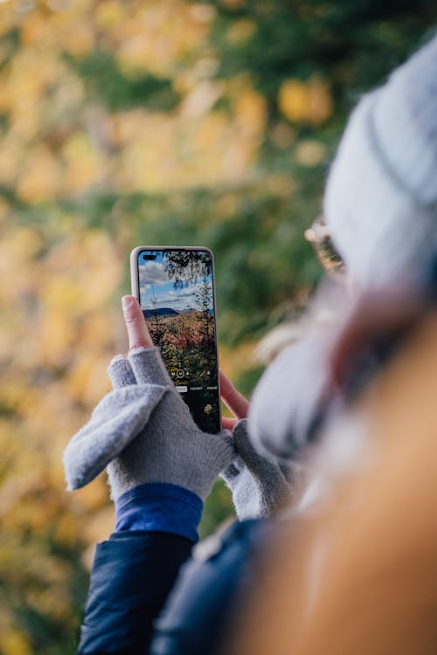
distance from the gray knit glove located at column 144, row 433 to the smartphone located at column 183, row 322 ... 12cm
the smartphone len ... 16cm
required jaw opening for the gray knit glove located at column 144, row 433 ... 11cm
